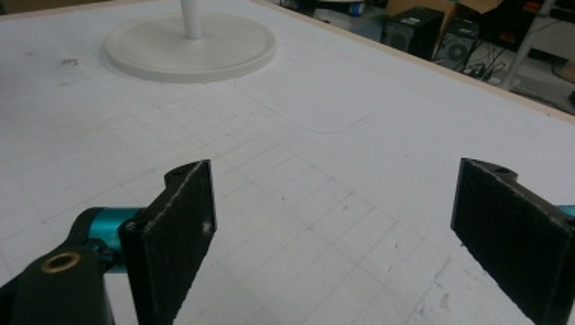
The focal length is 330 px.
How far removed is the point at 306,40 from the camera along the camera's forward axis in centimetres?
47.2

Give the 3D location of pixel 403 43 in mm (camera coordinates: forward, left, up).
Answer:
(1551, -553, 566)

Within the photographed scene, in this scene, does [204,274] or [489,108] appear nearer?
[204,274]

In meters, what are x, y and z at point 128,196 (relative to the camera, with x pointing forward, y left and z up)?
(0.226, 0.107, -0.023)

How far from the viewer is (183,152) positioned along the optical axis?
0.265 meters

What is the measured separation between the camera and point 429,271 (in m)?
0.191

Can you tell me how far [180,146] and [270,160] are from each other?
0.074 m

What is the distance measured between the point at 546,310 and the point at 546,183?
245 millimetres

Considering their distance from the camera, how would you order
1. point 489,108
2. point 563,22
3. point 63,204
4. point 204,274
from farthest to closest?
point 563,22, point 489,108, point 63,204, point 204,274

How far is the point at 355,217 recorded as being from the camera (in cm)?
22.0

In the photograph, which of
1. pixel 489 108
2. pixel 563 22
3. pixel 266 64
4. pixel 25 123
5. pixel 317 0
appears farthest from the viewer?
pixel 317 0

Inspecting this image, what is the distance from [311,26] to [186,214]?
498 mm

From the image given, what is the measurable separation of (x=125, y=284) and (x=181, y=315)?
0.123 feet

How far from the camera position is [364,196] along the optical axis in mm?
236

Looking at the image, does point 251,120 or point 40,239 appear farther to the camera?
point 251,120

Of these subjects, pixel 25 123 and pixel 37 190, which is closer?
pixel 37 190

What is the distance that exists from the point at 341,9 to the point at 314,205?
2921 mm

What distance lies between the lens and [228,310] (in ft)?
0.554

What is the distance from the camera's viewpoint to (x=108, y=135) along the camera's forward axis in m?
0.277

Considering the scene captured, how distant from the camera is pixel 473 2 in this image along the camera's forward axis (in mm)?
2178

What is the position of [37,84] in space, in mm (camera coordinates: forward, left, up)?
(336, 249, 78)

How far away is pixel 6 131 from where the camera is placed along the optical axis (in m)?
0.275

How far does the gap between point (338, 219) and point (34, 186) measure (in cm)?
20.9
